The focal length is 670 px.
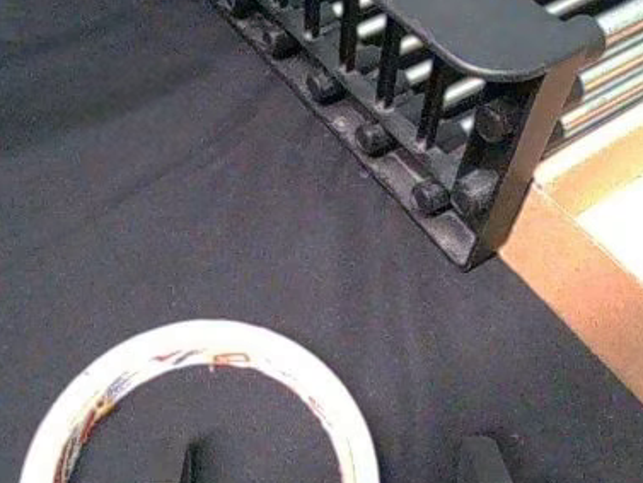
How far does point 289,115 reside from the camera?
0.26m

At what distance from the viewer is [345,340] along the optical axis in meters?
0.20

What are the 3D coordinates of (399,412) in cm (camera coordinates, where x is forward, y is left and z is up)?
(19.2, -2.2, -4.9)

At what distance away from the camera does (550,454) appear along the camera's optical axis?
0.610ft

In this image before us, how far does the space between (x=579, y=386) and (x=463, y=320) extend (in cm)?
3.9

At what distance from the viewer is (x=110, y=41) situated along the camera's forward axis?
0.940ft

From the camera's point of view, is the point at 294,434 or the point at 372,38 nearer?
the point at 294,434

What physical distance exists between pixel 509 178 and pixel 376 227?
0.190ft

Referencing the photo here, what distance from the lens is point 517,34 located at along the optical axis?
0.508 ft

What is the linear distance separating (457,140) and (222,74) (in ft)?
0.33

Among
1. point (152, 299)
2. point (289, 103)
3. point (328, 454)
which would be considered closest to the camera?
point (328, 454)

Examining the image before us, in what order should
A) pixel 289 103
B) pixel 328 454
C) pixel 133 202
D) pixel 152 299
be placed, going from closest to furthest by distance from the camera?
pixel 328 454, pixel 152 299, pixel 133 202, pixel 289 103

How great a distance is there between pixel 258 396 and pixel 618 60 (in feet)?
0.46

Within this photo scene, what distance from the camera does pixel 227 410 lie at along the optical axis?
191 mm

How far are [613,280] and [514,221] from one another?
0.04m

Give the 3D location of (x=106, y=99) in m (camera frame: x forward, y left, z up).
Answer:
(0.266, 0.086, 0.056)

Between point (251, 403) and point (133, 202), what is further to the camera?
point (133, 202)

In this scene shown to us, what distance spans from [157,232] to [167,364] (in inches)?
2.05

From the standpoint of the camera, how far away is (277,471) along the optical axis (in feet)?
0.59

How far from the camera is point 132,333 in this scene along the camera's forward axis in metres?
0.20

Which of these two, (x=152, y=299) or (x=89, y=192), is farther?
(x=89, y=192)

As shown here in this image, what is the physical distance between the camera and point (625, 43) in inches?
7.40

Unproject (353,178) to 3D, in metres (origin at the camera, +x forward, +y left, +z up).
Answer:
(0.243, -0.011, 0.023)
